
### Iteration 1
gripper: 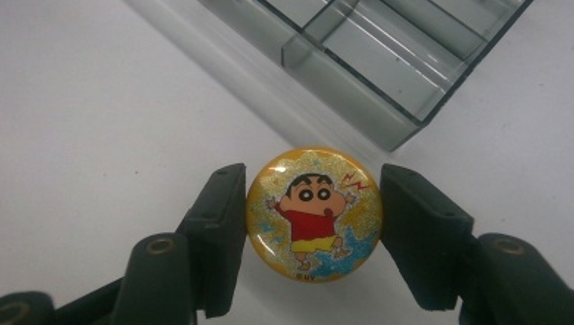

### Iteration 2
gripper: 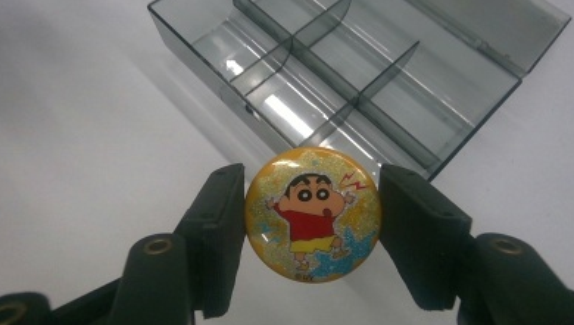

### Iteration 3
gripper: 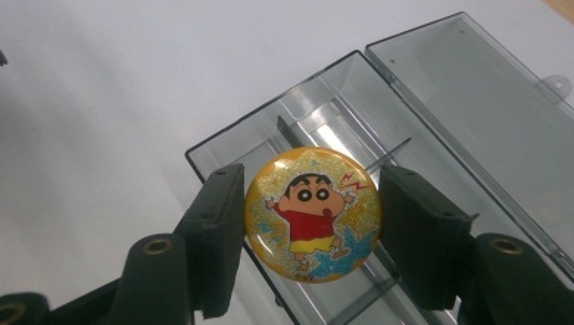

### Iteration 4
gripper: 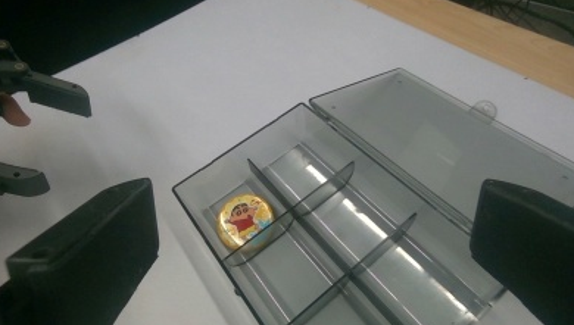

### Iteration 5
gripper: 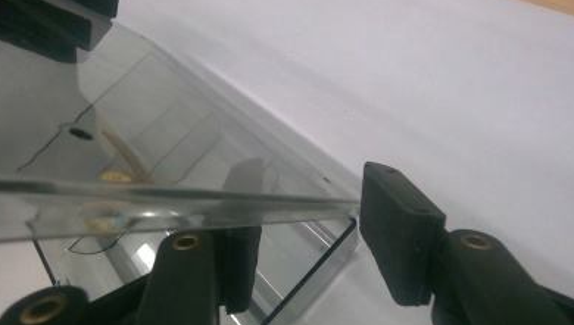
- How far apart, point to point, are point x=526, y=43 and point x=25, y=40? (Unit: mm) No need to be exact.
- about 274 mm
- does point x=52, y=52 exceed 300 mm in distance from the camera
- no
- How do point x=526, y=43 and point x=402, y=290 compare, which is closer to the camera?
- point x=402, y=290
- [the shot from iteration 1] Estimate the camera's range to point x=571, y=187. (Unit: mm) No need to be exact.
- about 148 mm
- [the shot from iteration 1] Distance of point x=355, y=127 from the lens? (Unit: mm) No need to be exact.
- about 151 mm
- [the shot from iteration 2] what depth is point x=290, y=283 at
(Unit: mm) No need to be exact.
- about 175 mm
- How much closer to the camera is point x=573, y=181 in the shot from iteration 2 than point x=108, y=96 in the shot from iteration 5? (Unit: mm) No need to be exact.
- 68 mm
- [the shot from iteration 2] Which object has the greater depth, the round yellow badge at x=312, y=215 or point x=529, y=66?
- point x=529, y=66
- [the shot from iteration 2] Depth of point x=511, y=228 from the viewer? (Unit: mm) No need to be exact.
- about 194 mm
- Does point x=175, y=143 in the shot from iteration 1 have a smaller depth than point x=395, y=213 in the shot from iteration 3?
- no
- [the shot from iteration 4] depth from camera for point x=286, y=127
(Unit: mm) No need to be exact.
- about 265 mm
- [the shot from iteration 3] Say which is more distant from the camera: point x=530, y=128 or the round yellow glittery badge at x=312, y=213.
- point x=530, y=128
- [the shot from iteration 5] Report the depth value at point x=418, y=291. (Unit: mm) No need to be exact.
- about 78 mm
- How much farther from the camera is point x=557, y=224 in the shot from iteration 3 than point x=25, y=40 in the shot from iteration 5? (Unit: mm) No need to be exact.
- 75 mm
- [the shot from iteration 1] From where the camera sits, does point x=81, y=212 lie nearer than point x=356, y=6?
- yes
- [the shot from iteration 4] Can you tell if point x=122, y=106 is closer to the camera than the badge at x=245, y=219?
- no
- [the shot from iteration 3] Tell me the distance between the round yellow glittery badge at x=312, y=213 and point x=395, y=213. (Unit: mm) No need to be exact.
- about 21 mm
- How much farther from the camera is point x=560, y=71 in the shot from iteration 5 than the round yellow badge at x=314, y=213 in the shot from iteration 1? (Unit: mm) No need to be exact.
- 106 mm
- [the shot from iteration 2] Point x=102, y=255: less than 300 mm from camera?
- yes
